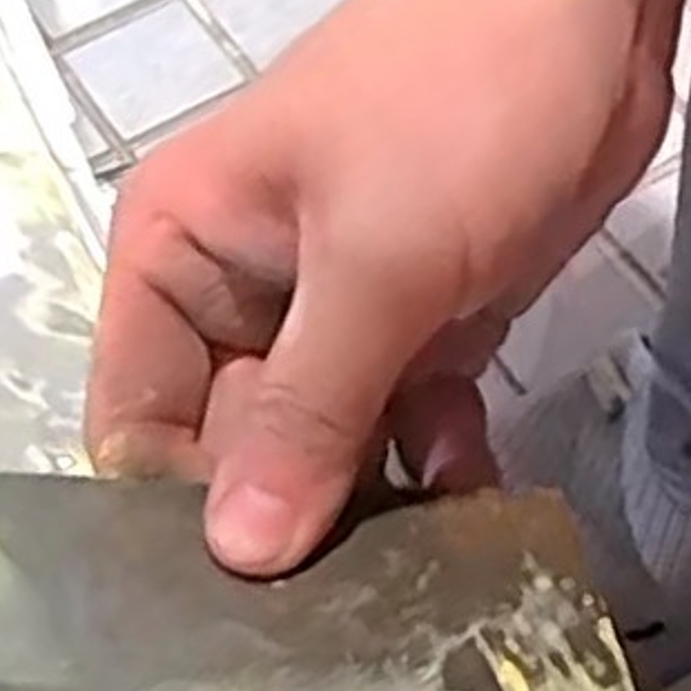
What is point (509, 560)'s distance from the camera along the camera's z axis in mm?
262

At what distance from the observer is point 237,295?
0.861 feet

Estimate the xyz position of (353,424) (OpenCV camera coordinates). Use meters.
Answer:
(0.001, 0.013, 0.245)

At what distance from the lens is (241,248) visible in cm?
25.6

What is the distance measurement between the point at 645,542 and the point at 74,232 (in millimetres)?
217

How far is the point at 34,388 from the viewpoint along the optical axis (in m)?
0.42

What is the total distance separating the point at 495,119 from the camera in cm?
23.7

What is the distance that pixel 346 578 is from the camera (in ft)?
0.83

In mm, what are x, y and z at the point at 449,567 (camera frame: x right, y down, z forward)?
(19, 40, 258)

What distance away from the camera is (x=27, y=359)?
425 mm

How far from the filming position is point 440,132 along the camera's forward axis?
235 millimetres

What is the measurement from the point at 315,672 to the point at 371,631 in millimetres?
13

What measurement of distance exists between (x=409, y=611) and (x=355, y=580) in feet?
0.04

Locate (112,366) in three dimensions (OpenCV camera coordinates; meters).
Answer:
(-0.041, 0.004, 0.257)

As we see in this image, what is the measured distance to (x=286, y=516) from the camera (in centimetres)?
24.7
